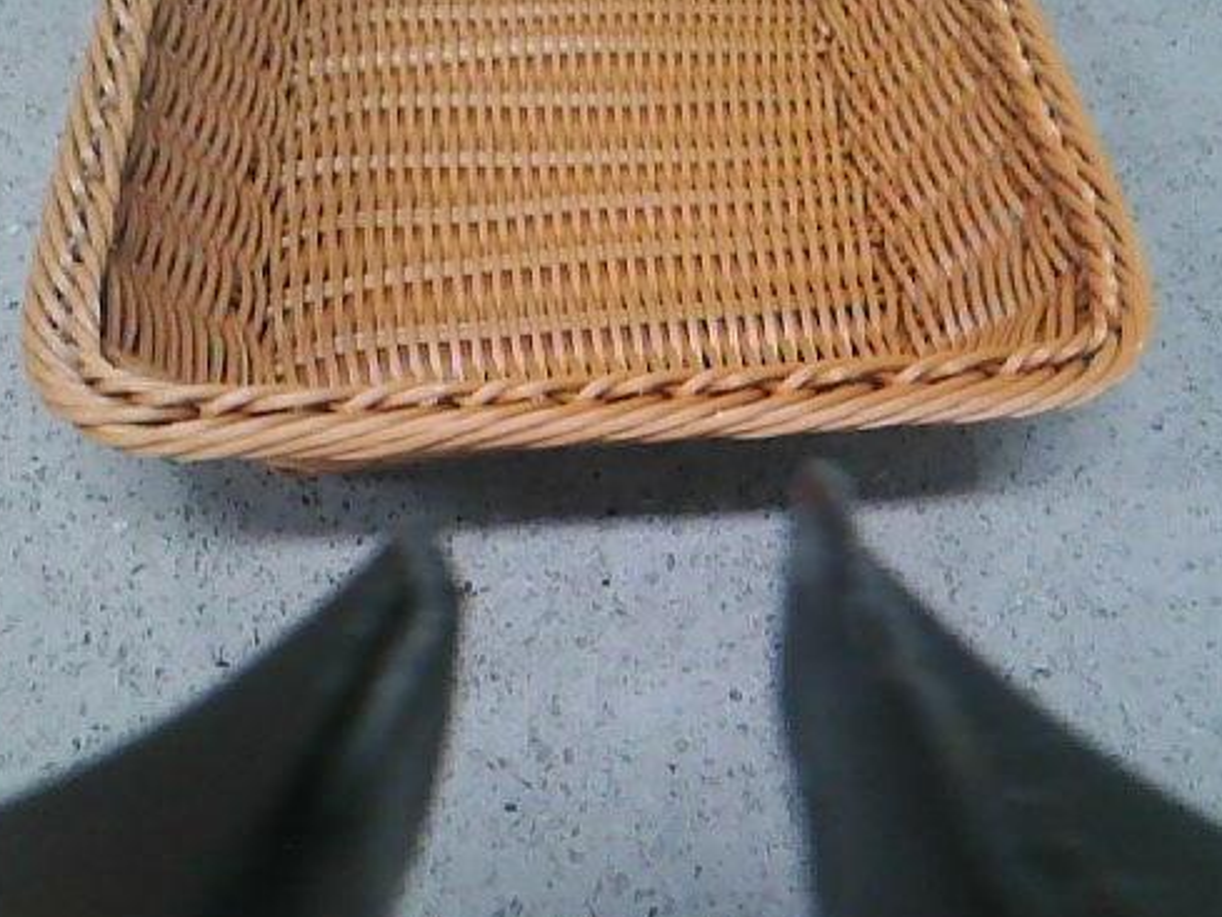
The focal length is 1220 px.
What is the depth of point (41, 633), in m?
0.283
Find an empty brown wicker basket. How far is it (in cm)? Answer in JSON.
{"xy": [593, 388], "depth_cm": 24.9}
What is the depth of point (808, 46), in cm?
39.5
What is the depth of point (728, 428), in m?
0.250
